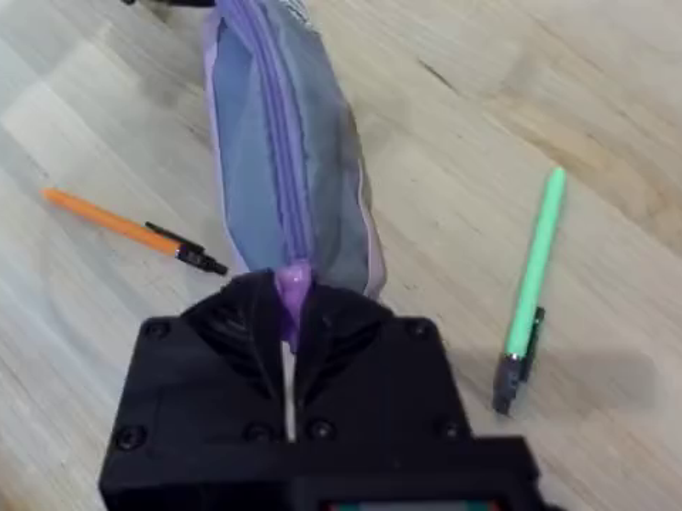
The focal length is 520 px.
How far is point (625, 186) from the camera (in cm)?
30.3
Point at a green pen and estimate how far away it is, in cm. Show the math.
Location: (512, 374)
Edge pixels: (502, 413), (565, 176)
Size in pixels = sqrt((565 - 502)^2 + (413 - 176)^2) = 245 px
Real size: about 14.3 cm
Depth = focal length * real size / size in pixels = 520 * 14.3 / 245 = 30.4 cm
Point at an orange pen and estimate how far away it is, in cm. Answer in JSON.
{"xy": [155, 236], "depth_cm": 34.4}
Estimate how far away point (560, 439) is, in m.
0.288
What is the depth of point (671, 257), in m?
0.293
